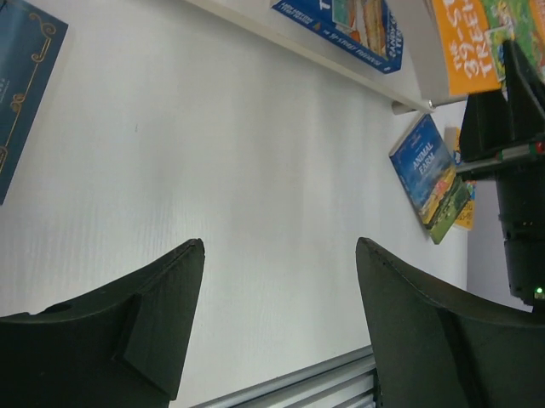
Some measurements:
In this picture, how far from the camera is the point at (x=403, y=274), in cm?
Around 9.9 cm.

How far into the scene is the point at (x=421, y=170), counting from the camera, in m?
Around 0.604 m.

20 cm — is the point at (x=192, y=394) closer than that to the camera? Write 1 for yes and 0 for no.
0

